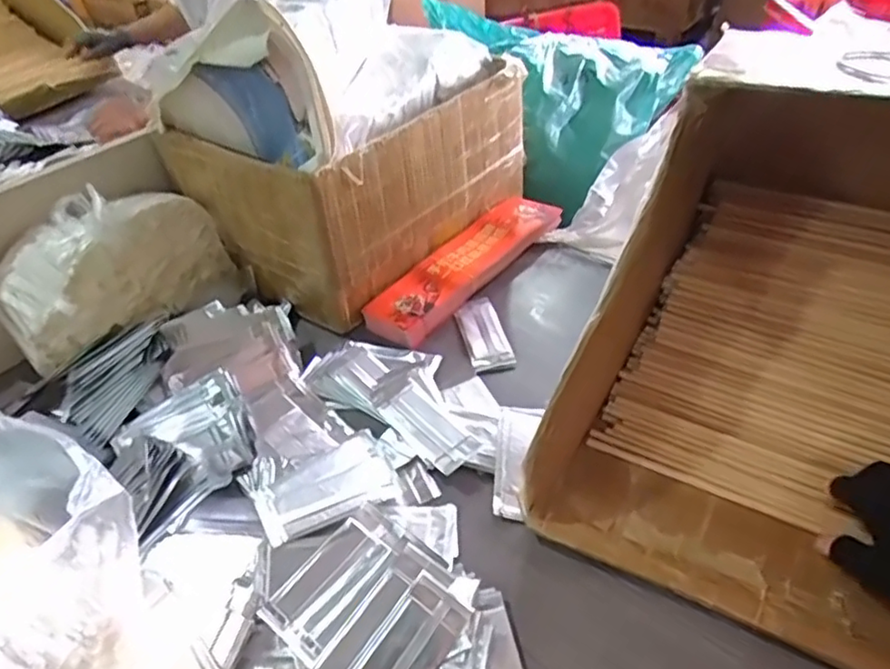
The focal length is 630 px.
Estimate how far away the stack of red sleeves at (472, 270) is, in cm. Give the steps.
Endpoints: (378, 336), (535, 202)
Real span ~ 27.7 cm
Span in pixels = sqrt((535 - 378)**2 + (336 - 202)**2) = 206 px
Distance = focal length * real span / span in pixels = 630 * 27.7 / 206 = 84.7 cm
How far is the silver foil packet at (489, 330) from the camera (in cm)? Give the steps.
Endpoints: (471, 300), (497, 370)
Real span ~ 9.0 cm
Span in pixels = sqrt((497 - 471)**2 + (370 - 300)**2) = 75 px
Distance = focal length * real span / span in pixels = 630 * 9.0 / 75 = 75.6 cm
